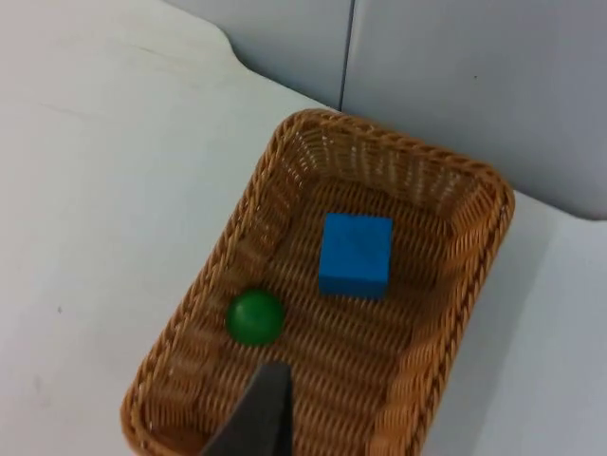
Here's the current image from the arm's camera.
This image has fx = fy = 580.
how wide the green ball @ <256, 313> is? I need it in centimeters. Return JSON.
Answer:
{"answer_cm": 4.2}
Could you tell me the width of the blue cube @ <355, 251>? I need it in centimeters. Return JSON.
Answer:
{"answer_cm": 4.9}
Between the blue cube @ <355, 251> and the green ball @ <256, 313>, what's the distance? I need it in centimeters. Return JSON.
Answer:
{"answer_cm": 8.4}
